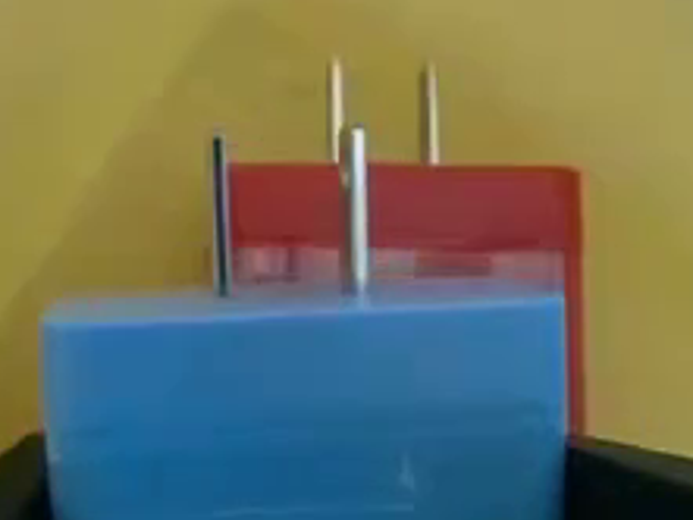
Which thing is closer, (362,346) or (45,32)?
(362,346)

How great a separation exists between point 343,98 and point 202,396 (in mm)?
82

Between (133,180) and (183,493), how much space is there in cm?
7.5

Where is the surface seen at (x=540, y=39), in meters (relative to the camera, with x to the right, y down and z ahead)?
(0.029, -0.034, 0.162)

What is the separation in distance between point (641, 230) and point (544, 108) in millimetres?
23

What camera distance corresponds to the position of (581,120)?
0.529 feet

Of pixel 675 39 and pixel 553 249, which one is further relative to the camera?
pixel 675 39

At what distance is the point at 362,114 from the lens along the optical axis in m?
0.156

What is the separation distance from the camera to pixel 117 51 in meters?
0.151

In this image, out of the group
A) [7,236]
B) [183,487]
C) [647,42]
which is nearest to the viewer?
[183,487]

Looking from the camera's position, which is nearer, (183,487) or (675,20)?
(183,487)

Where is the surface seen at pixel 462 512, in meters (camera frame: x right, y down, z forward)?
(0.009, 0.021, 0.087)

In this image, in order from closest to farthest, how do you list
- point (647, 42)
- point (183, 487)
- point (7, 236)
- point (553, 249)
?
point (183, 487), point (553, 249), point (7, 236), point (647, 42)

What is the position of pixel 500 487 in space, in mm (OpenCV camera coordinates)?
(13, 19, 88)

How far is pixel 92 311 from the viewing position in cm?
8.6

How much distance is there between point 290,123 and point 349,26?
1.8cm

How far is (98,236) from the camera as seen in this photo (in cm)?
14.7

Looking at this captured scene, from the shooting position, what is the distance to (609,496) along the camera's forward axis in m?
0.088

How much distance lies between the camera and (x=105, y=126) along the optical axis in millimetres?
149

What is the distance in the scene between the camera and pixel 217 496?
0.273 feet

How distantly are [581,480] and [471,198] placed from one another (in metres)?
0.038

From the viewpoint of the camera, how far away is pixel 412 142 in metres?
0.157

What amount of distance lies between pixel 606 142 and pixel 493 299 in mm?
82
